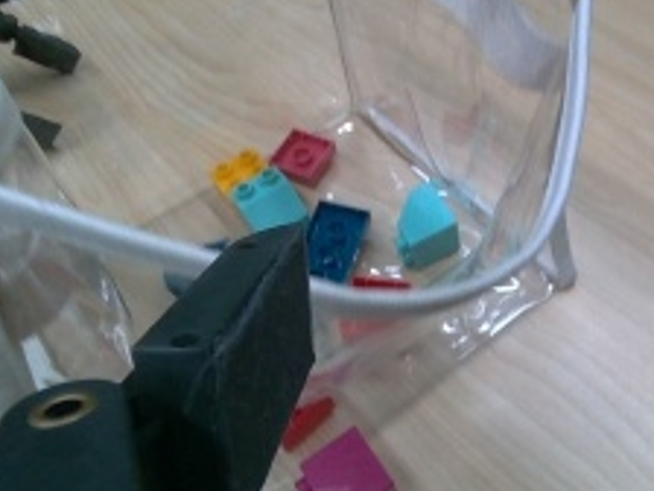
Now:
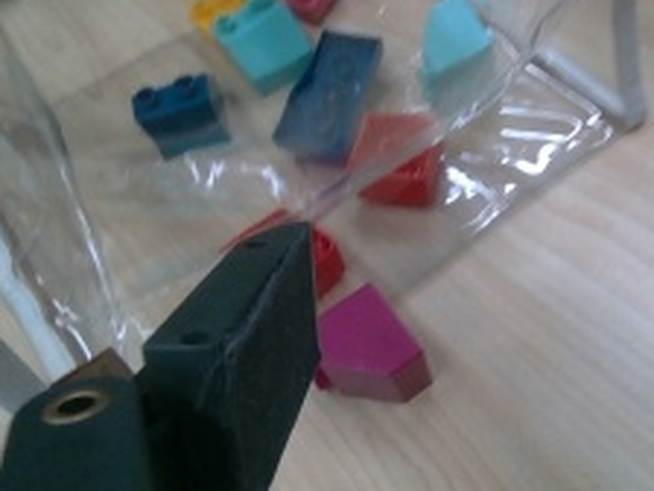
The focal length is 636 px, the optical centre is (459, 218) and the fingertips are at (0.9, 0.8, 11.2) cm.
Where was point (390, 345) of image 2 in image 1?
[368, 477]
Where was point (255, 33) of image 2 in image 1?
[265, 203]
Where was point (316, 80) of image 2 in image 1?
[313, 241]
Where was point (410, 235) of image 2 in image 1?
[387, 377]
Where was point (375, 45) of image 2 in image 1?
[364, 215]
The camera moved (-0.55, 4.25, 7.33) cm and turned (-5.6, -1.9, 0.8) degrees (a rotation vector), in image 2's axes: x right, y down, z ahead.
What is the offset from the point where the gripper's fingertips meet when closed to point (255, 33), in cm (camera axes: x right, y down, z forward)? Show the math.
Match in image 1: (265, 203)
Lens distortion: small
With the camera's turn undone = (265, 203) rotated by (5.6, 1.9, -0.8) degrees = (286, 143)
Disparity in y = 143 − 33 = 110 px
Pixels from centre = 143 − 218 = -75 px
Depth = (focal length × move down − pixels from centre × move ahead) / disparity = (636 × 4.25 − (-75) × 7.33) / 110 = (2703 − (-549.75)) / 110 = 3252.75 / 110 = 29.6 cm
Right of the camera = (x − centre x) × depth / focal length = (255 − 459) × 29.6 / 636 = -9.5 cm
Down from the camera = (y − centre y) × depth / focal length = (33 − 218) × 29.6 / 636 = -8.6 cm
Offset = (right, down, depth) − fingertips = (-9.5, -8.6, 29.6) − (0.9, 0.8, 11.2) = (-10.4, -9.4, 18.4) cm
Is that point where the fingertips would close? no
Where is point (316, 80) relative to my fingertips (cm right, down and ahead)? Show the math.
Match in image 1: (313, 241)
Lens distortion: small
With the camera's turn undone = (313, 241) rotated by (5.6, 1.9, -0.8) degrees = (335, 181)
Disparity in y = 181 − 80 = 101 px
Pixels from centre = 181 − 218 = -37 px
Depth = (focal length × move down − pixels from centre × move ahead) / disparity = (636 × 4.25 − (-37) × 7.33) / 101 = (2703 − (-271.21)) / 101 = 2974.21 / 101 = 29.4 cm
Right of the camera = (x − centre x) × depth / focal length = (316 − 459) × 29.4 / 636 = -6.6 cm
Down from the camera = (y − centre y) × depth / focal length = (80 − 218) × 29.4 / 636 = -6.4 cm
Offset = (right, down, depth) − fingertips = (-6.6, -6.4, 29.4) − (0.9, 0.8, 11.2) = (-7.5, -7.2, 18.2) cm
Is that point where the fingertips would close? no
